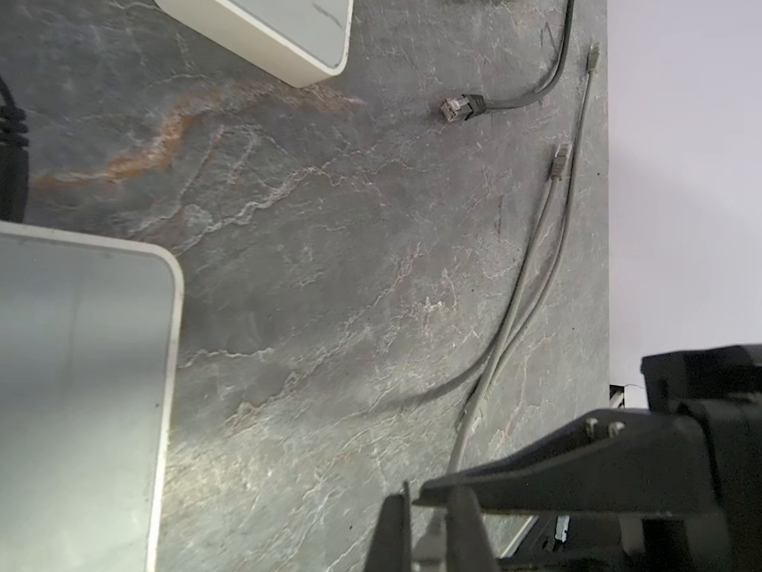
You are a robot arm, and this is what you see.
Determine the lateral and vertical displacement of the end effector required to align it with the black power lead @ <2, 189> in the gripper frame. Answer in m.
Left by 0.097 metres; up by 0.057 metres.

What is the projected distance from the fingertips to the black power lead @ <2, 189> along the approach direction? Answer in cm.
4.1 centimetres.

